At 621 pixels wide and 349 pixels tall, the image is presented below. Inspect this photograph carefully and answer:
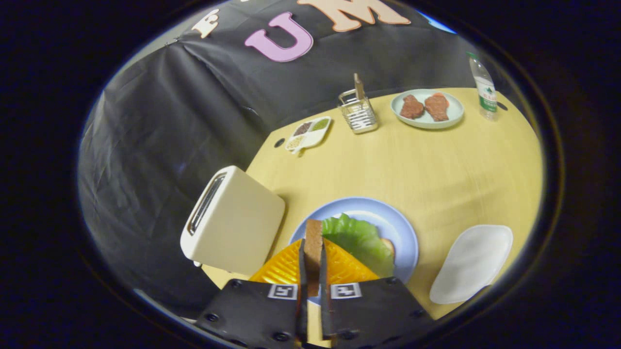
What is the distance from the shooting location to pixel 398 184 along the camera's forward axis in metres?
0.254

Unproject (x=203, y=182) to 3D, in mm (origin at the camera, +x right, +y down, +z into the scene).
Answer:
(-525, 13, 616)

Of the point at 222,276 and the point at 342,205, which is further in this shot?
the point at 222,276

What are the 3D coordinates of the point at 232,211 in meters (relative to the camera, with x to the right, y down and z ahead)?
(-0.143, 0.060, 0.244)

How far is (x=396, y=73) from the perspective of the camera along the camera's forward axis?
1.401 feet

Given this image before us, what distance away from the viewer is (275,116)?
0.833m

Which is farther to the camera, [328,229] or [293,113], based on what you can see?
[293,113]

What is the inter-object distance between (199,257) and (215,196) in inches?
4.93

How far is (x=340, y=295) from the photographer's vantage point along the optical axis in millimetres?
58

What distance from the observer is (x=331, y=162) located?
0.382m

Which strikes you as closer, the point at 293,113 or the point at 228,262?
the point at 228,262

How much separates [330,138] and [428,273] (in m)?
0.438

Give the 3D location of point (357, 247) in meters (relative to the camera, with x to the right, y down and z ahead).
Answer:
(0.057, 0.104, 0.192)

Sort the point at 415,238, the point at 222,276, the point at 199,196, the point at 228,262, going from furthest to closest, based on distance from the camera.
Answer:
1. the point at 199,196
2. the point at 222,276
3. the point at 228,262
4. the point at 415,238

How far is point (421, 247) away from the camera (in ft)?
0.559

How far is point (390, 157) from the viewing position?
0.972 ft

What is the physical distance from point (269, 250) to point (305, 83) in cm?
76.6

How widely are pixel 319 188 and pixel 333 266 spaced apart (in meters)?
0.263

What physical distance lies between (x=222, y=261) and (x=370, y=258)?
24.3 cm

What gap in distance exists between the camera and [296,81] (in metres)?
0.614

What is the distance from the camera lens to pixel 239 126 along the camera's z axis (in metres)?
0.781

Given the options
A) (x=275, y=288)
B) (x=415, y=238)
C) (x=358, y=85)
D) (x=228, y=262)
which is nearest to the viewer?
(x=275, y=288)

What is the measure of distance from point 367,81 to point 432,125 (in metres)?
0.437
